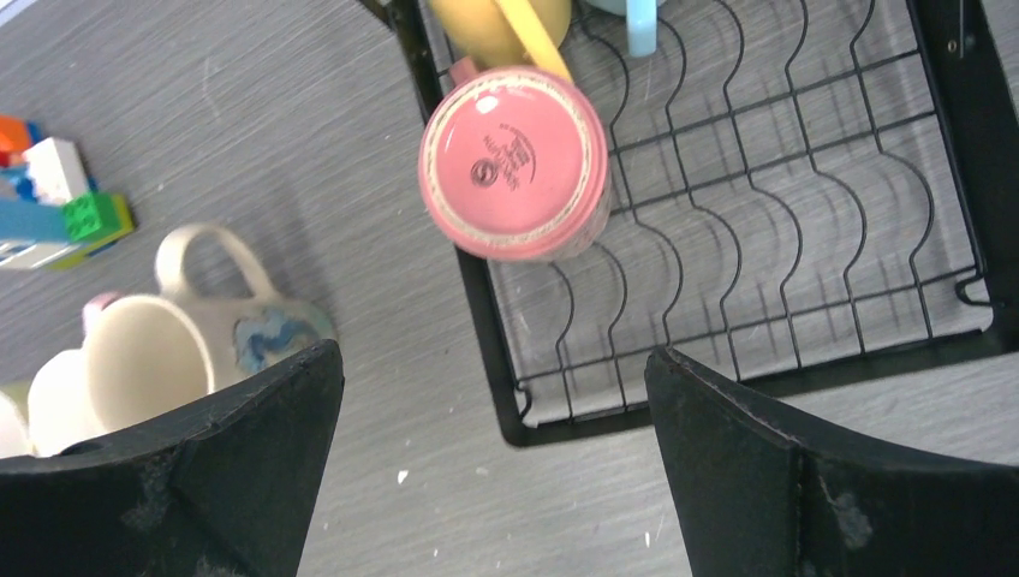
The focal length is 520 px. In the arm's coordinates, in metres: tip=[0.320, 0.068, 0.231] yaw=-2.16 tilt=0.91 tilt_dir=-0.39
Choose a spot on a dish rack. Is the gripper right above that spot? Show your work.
Dish rack: at (804, 253)
Where the gripper would land: (578, 324)
Offset right in the image ≈ 0.143 m
Offset up in the image ≈ 0.046 m
Image right, in the arm's axes = (cos(yaw), sin(yaw)) = (cos(-2.16), sin(-2.16)) = (-0.556, -0.831)
Image up, in the arm's axes = (-sin(yaw), cos(yaw)) = (0.831, -0.556)
Move = offset right × image right + offset up × image up = 0.143 × (-0.556, -0.831) + 0.046 × (0.831, -0.556) = (-0.041, -0.144) m
New position = tip + move = (0.320, 0.068) + (-0.041, -0.144) = (0.279, -0.076) m
Distance to move = √((-0.041)² + (-0.144)²) = 0.150 m
Lined up (within 0.02 m)? 0.150 ≥ 0.02, so no
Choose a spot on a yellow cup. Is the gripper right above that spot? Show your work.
Yellow cup: at (507, 33)
Where the gripper would land: (578, 324)
Offset right in the image ≈ -0.027 m
Offset up in the image ≈ 0.160 m
Image right, in the arm's axes = (cos(yaw), sin(yaw)) = (cos(-2.16), sin(-2.16)) = (-0.556, -0.831)
Image up, in the arm's axes = (-sin(yaw), cos(yaw)) = (0.831, -0.556)
Move = offset right × image right + offset up × image up = -0.027 × (-0.556, -0.831) + 0.160 × (0.831, -0.556) = (0.148, -0.067) m
New position = tip + move = (0.320, 0.068) + (0.148, -0.067) = (0.468, 0.001) m
Distance to move = √(0.148² + (-0.067)²) = 0.162 m
Lined up (within 0.02 m)? 0.162 ≥ 0.02, so no
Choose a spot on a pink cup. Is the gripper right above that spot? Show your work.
Pink cup: at (514, 150)
Where the gripper would land: (578, 324)
Offset right in the image ≈ -0.012 m
Offset up in the image ≈ 0.082 m
Image right, in the arm's axes = (cos(yaw), sin(yaw)) = (cos(-2.16), sin(-2.16)) = (-0.556, -0.831)
Image up, in the arm's axes = (-sin(yaw), cos(yaw)) = (0.831, -0.556)
Move = offset right × image right + offset up × image up = -0.012 × (-0.556, -0.831) + 0.082 × (0.831, -0.556) = (0.075, -0.036) m
New position = tip + move = (0.320, 0.068) + (0.075, -0.036) = (0.395, 0.032) m
Distance to move = √(0.075² + (-0.036)²) = 0.083 m
Lined up (within 0.02 m)? 0.083 ≥ 0.02, so no
